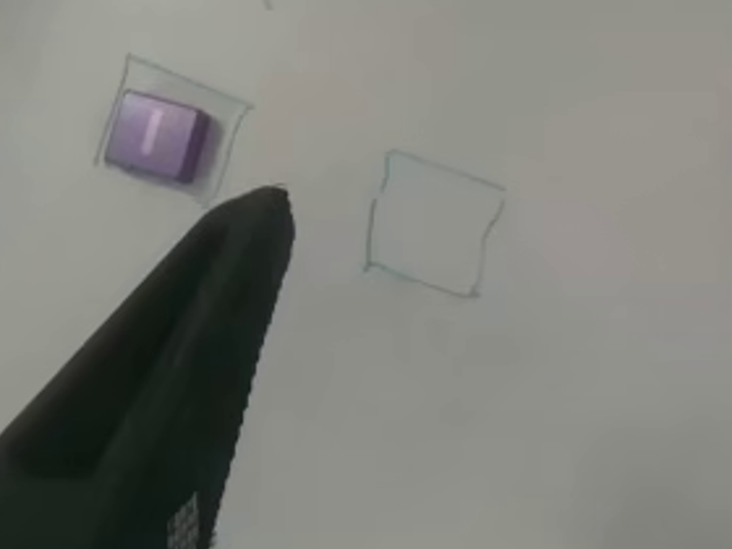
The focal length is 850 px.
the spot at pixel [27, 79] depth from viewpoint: 366 millimeters
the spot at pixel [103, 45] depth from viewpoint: 363 millimeters
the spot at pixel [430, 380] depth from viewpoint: 345 millimeters
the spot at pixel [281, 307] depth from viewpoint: 353 millimeters
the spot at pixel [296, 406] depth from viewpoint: 351 millimeters
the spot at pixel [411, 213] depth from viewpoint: 347 millimeters
